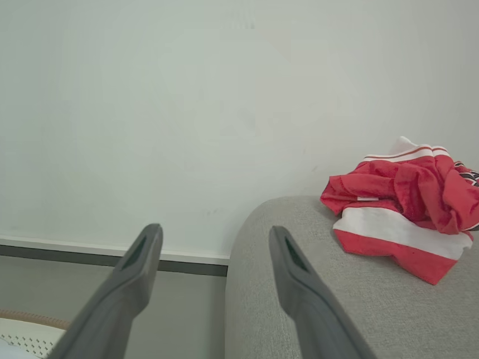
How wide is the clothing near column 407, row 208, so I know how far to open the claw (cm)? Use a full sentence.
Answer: Width-wise, the clothing near column 407, row 208 comes in at 19.1 cm.
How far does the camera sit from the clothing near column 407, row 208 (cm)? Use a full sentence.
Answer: In this image, the depth of the clothing near column 407, row 208 is roughly 30.0 cm.
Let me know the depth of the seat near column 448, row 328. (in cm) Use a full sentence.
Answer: From where the picture was taken, the seat near column 448, row 328 is about 23.5 cm away.
